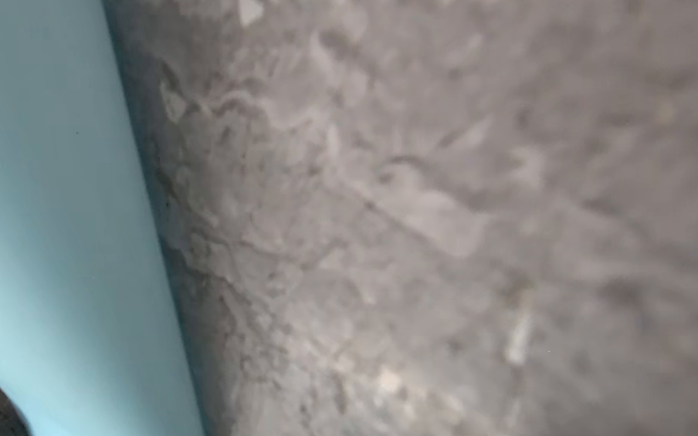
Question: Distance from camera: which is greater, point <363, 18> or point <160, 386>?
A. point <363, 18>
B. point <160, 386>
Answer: B. point <160, 386>

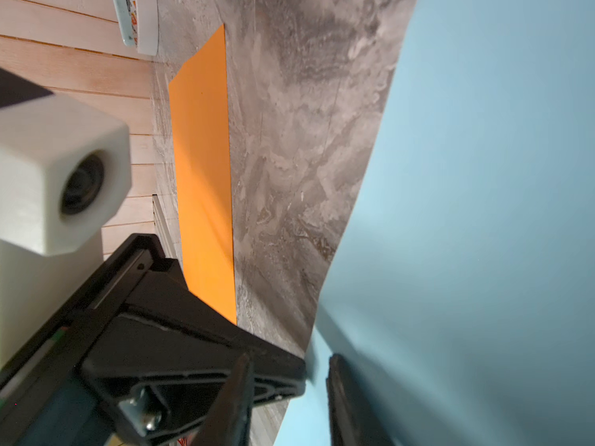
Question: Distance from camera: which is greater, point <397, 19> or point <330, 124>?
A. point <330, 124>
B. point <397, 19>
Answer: A. point <330, 124>

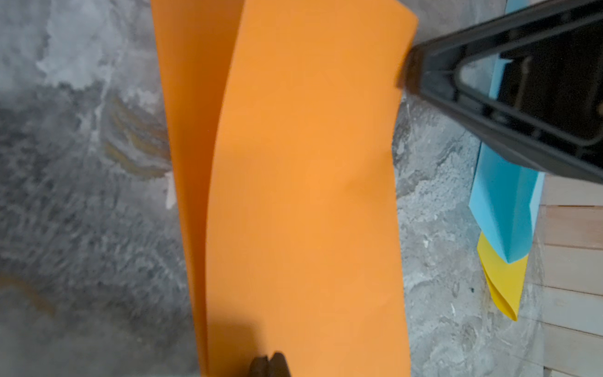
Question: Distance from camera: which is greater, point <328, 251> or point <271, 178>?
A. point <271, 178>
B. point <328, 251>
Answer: B. point <328, 251>

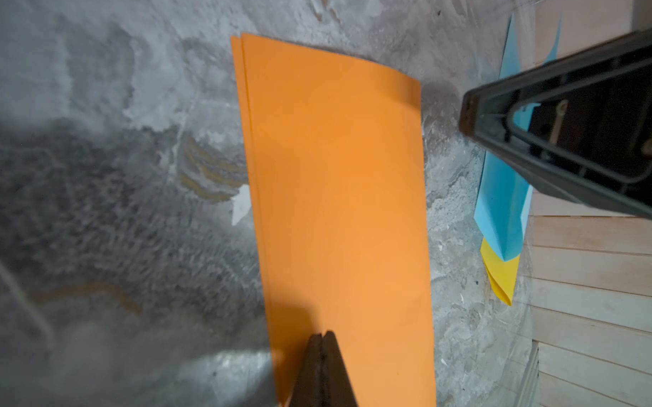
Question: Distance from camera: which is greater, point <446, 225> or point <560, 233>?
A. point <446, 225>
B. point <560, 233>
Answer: B. point <560, 233>

